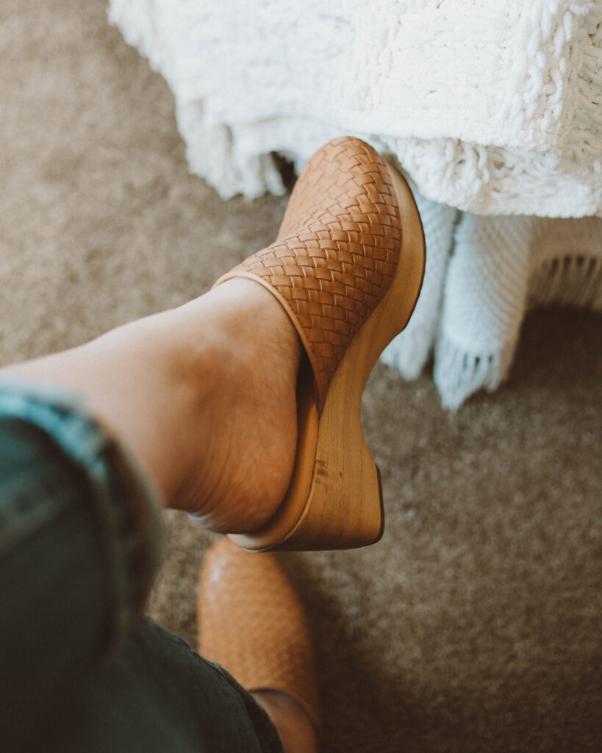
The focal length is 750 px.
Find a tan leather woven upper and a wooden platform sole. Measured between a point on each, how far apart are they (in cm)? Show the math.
Tan leather woven upper: at (334, 251), depth ≈ 41.1 cm
Wooden platform sole: at (339, 434), depth ≈ 41.3 cm
Difference across the image ≈ 10.0 cm
Depth difference = 41.3 − 41.1 = 0.2 cm
Total distance = √(difference across the image² + depth difference²) = √(10.0² + 0.2²) = 10.0 cm
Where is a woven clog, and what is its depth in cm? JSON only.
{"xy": [339, 335], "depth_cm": 40.7}
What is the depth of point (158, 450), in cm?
29.9
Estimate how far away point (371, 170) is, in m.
0.43
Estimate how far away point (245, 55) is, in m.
0.47
